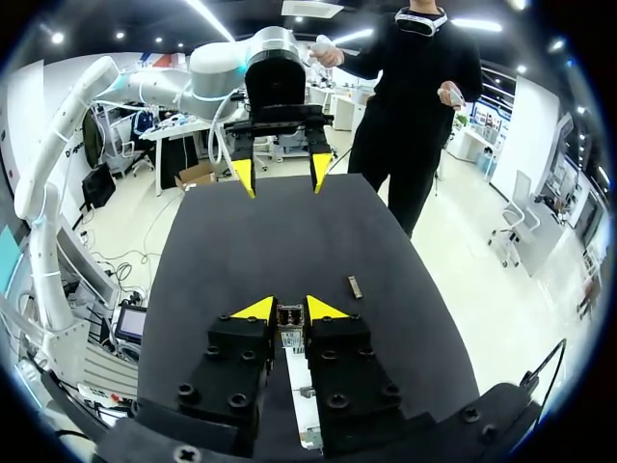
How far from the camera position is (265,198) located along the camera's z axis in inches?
24.83

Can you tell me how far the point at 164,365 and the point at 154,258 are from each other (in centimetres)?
143.4

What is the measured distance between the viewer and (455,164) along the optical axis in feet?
9.98

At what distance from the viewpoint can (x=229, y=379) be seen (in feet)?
0.17

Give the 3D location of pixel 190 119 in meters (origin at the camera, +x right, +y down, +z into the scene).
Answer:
(-1.078, -1.073, 1.656)

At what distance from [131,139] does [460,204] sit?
5.11 metres

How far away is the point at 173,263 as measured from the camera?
0.44 metres

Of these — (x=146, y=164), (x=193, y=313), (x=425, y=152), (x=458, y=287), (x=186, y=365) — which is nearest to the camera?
(x=186, y=365)

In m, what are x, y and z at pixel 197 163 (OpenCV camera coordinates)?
(-1.192, -0.738, 2.154)

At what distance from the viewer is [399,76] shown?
0.56 meters

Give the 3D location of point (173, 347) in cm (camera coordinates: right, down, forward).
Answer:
(-24.1, 23.8, 28.9)

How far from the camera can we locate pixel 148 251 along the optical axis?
1.41 metres

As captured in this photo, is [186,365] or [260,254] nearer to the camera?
[186,365]

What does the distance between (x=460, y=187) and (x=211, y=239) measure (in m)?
3.33

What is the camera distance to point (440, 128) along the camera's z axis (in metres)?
0.59

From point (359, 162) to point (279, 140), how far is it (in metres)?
1.85

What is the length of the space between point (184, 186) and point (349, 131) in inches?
122.21

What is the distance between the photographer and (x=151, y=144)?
1.93 m

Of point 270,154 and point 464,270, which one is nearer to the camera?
point 464,270

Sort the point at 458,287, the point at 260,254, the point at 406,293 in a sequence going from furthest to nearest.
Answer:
the point at 458,287 > the point at 260,254 > the point at 406,293

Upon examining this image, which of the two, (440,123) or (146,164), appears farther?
(146,164)

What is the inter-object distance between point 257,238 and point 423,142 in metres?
0.72

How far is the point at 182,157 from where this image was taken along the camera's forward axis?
2.00 metres
